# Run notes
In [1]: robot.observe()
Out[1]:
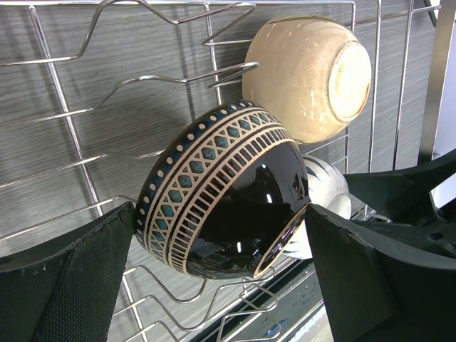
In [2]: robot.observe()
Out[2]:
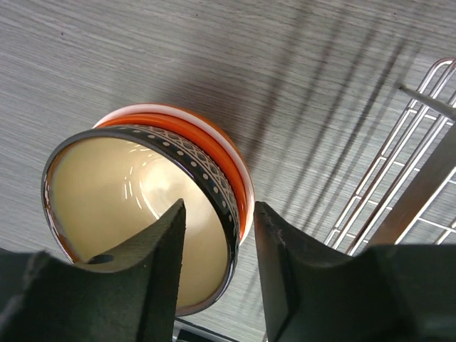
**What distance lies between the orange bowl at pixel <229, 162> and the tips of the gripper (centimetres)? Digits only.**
2.4

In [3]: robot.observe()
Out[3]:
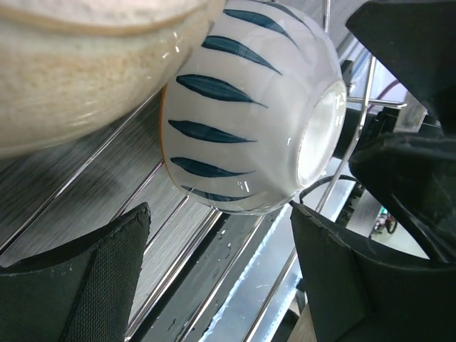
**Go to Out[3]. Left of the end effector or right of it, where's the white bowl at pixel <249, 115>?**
right

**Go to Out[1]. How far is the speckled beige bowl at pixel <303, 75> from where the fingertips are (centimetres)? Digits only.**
10.8

